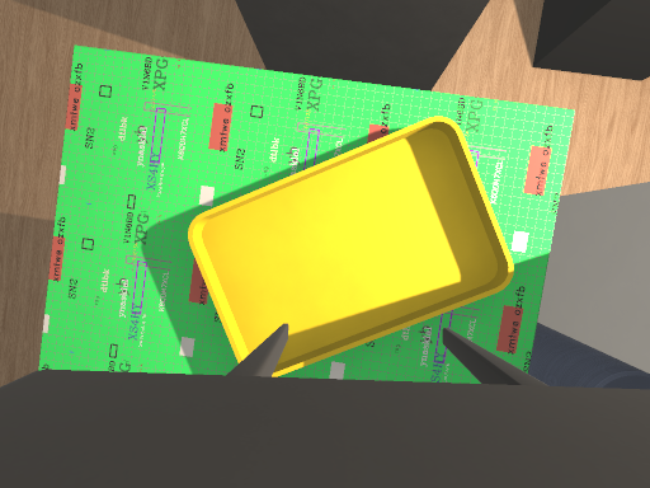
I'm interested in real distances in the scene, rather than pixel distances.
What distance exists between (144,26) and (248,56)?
41.2 centimetres

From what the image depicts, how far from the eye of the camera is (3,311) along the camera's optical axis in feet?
4.261

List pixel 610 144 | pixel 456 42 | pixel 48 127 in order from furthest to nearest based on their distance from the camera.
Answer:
pixel 48 127 → pixel 610 144 → pixel 456 42

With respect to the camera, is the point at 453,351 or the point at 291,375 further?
the point at 291,375

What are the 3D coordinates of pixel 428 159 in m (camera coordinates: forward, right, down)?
(0.331, 0.104, -0.085)

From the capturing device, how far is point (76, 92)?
348 millimetres

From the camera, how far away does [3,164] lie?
127.6cm

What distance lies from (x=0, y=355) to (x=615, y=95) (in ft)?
8.260

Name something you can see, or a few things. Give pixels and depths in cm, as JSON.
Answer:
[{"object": "tray", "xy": [353, 247], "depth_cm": 33.8}]

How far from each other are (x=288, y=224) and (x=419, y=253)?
138 millimetres

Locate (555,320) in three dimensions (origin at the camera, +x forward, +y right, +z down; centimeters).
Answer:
(75.5, 53.0, 17.7)

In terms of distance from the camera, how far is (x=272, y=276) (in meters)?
0.343

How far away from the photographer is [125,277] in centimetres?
35.3

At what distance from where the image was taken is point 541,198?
0.331 metres

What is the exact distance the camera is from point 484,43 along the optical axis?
1.177 meters

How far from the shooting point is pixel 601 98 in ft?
3.827

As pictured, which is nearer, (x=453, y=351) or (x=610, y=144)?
(x=453, y=351)

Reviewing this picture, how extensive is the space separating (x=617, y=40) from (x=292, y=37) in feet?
3.138
